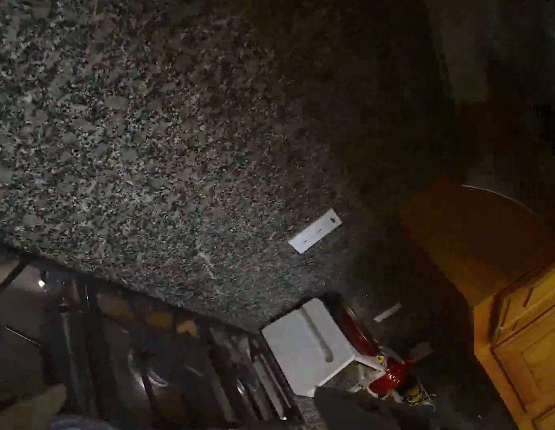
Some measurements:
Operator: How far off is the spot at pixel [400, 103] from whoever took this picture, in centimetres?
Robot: Estimated at 70.3 cm.
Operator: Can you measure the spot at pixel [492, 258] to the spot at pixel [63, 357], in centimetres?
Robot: I get 82.9 cm.
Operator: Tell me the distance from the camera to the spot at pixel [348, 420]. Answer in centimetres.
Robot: Close to 9.5 cm.
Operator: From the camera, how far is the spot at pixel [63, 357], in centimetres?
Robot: The camera is 37.4 cm from the spot at pixel [63, 357].
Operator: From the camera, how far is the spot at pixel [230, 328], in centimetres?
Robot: About 84.4 cm from the camera.
